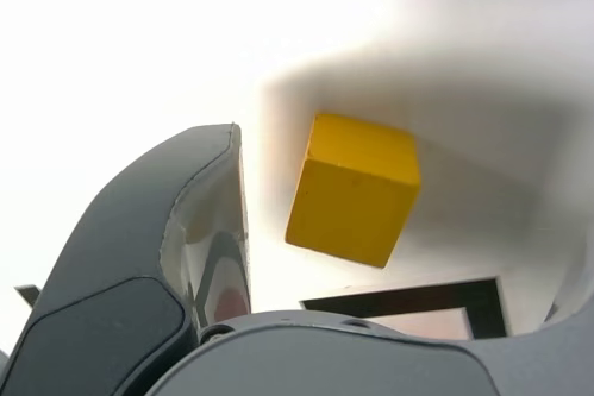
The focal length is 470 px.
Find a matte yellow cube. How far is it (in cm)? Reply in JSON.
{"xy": [354, 187], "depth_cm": 16.3}
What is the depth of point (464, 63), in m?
0.17
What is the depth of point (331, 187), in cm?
16.5
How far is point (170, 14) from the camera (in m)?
0.19
